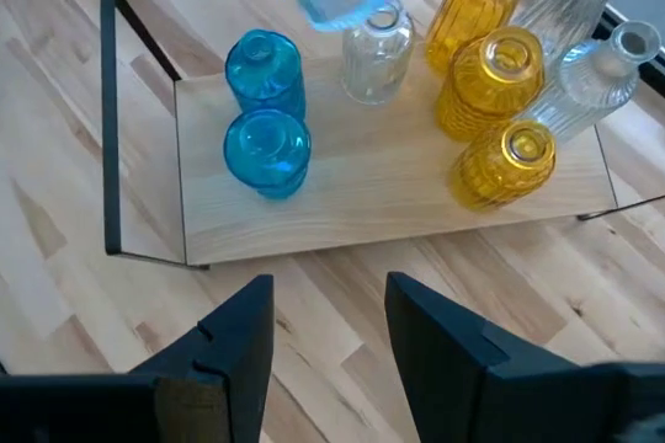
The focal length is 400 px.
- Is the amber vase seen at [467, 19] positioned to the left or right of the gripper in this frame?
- right
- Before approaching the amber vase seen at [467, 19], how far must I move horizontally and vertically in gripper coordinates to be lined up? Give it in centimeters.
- right: 13.3 cm, then up: 9.8 cm
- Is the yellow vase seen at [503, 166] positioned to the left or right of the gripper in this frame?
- right
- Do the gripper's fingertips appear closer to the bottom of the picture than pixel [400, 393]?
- no
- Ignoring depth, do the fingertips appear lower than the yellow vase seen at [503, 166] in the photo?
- yes
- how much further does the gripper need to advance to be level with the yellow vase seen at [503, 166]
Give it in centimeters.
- around 19.1 cm
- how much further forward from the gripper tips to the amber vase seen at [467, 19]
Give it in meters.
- around 0.273 m
